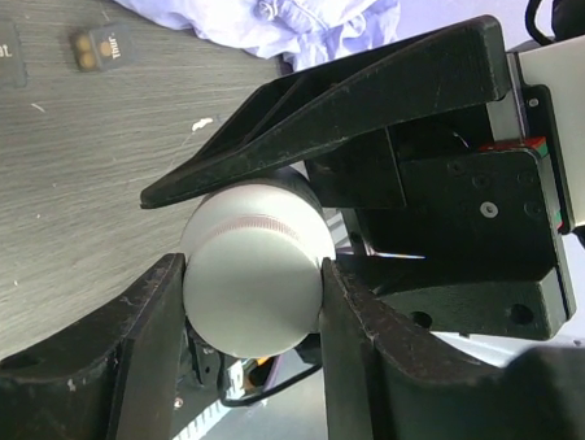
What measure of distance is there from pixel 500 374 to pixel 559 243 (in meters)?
0.141

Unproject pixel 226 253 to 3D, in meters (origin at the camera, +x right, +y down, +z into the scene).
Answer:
(-0.018, 0.009, 0.136)

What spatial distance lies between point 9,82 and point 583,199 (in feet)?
0.935

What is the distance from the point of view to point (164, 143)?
0.420m

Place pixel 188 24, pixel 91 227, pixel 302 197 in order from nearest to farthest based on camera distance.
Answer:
pixel 302 197, pixel 91 227, pixel 188 24

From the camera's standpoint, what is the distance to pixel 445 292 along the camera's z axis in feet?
0.567

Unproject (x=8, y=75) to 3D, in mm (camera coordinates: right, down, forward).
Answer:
(-162, -82, 276)

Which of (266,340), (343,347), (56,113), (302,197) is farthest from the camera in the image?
(56,113)

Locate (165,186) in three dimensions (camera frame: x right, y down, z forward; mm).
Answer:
(-44, -12, 172)

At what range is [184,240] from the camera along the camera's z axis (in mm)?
154

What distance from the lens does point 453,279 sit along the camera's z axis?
17.5 centimetres

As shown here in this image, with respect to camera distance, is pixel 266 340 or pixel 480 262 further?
pixel 480 262

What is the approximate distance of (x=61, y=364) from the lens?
7.0cm

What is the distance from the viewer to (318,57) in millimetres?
584

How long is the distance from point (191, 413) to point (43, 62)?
0.313 meters

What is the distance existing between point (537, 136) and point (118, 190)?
299mm

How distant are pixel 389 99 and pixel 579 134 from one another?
0.058 metres

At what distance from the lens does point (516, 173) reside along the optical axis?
160 mm

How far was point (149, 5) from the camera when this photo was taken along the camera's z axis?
367 mm

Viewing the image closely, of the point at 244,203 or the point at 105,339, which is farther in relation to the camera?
the point at 244,203

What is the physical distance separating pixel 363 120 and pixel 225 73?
0.365 metres

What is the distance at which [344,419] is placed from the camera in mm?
104

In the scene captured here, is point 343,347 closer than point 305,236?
Yes
